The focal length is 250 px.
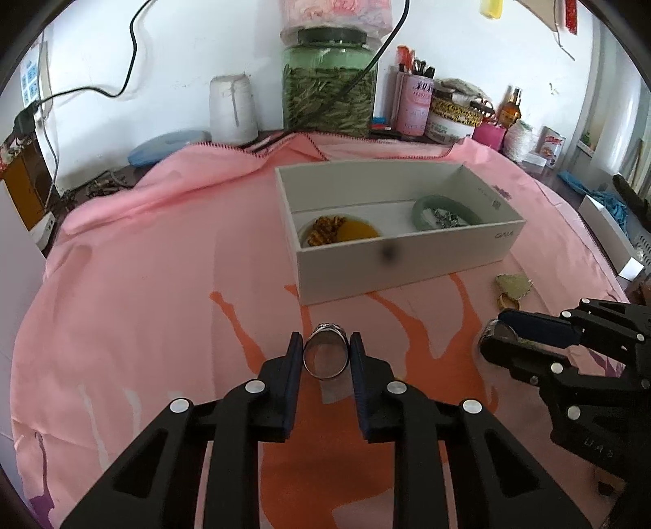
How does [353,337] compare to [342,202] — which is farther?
[342,202]

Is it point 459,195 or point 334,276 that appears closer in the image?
point 334,276

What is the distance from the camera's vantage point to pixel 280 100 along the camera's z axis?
337 millimetres

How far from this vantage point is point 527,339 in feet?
0.382

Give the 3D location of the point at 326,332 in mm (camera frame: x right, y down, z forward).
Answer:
(0, 31, 137)

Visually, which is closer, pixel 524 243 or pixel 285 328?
pixel 285 328

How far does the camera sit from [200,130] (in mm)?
332

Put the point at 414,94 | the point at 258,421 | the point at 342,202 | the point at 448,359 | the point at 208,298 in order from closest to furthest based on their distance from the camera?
the point at 258,421 → the point at 448,359 → the point at 208,298 → the point at 342,202 → the point at 414,94

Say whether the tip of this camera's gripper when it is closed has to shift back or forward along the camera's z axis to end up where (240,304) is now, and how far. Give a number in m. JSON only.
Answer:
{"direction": "forward", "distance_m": 0.019}

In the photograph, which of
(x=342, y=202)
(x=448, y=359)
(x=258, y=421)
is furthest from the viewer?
(x=342, y=202)

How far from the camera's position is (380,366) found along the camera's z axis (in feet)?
0.309

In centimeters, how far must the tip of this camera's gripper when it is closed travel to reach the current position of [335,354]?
0.9

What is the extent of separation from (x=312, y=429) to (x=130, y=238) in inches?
9.06

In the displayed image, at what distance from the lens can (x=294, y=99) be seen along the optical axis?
246mm

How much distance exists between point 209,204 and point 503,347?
0.858ft

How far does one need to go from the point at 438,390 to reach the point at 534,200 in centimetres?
35.6

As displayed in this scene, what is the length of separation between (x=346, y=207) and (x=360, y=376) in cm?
16.2

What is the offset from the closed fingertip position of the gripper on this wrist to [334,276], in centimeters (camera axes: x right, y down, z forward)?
(0.5, -3.5, 0.7)

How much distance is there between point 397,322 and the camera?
5.79 inches

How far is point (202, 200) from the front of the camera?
22.1 centimetres

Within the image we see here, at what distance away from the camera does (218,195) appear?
0.227 meters

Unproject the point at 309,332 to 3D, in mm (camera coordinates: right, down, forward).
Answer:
(-10, 32, 140)

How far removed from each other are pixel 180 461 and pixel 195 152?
258 mm

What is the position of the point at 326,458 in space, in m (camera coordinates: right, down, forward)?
(0.000, 0.086, 0.096)

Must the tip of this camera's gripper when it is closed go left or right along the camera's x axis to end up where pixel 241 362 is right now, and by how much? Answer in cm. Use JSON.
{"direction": "left", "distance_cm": 4.6}

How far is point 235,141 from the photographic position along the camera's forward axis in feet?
1.032

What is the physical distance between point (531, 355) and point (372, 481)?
0.101 metres
